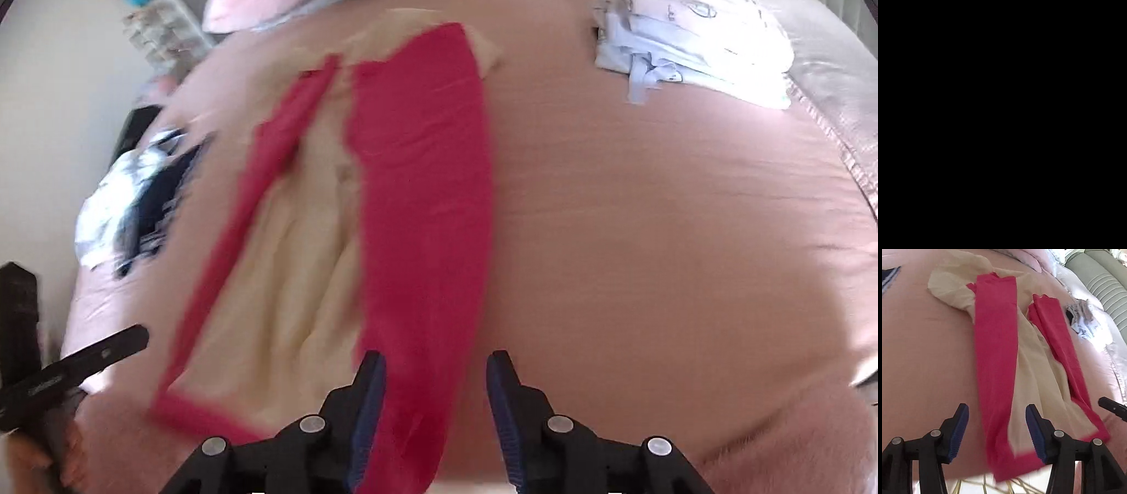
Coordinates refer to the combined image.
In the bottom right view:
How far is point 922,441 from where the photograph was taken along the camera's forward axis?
0.063 metres

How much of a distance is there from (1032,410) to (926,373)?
18.7 centimetres

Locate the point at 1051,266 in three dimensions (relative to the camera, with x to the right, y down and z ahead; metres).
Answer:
(0.301, -0.637, 0.644)

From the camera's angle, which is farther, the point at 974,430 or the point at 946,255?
the point at 946,255

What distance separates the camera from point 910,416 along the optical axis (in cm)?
17.1

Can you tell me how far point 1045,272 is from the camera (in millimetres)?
691

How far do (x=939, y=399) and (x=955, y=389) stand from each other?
0.105 ft

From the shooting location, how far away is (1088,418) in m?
0.237

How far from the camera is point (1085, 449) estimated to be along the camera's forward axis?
0.065 meters

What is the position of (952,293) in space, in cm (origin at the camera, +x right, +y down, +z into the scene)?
(-12.4, -19.0, 28.5)

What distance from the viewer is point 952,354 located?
243mm

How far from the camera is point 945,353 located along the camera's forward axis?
23.8cm

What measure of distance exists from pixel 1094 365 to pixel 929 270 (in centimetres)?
67.5

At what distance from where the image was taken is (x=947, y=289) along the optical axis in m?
0.286

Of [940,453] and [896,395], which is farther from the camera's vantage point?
[896,395]

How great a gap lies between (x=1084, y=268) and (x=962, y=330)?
1.520 metres
